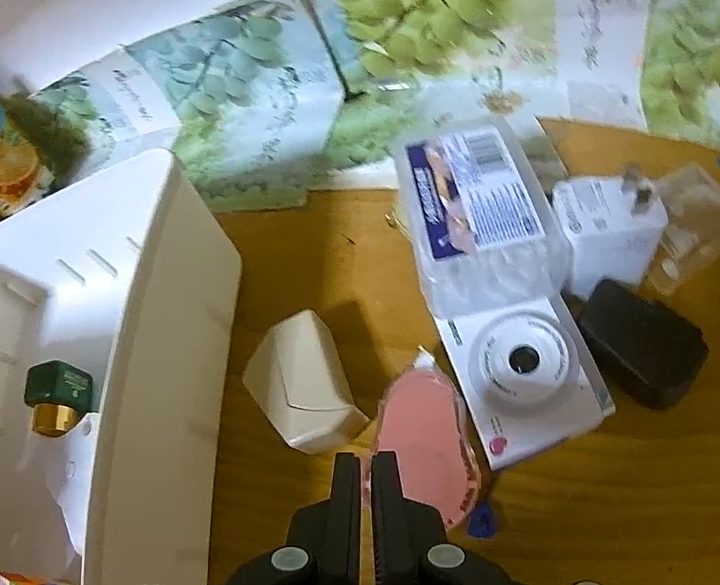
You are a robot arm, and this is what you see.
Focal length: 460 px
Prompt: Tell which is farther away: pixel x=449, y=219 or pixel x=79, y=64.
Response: pixel x=79, y=64

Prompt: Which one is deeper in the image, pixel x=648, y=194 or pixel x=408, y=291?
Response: pixel x=408, y=291

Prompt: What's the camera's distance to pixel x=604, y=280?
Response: 7.7 inches

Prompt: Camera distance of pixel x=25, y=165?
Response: 15.5 inches

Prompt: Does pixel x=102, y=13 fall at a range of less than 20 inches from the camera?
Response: yes

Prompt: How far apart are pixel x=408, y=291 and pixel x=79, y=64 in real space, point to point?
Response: 14.9 inches

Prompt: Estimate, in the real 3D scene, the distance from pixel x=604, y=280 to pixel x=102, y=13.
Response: 16.3 inches

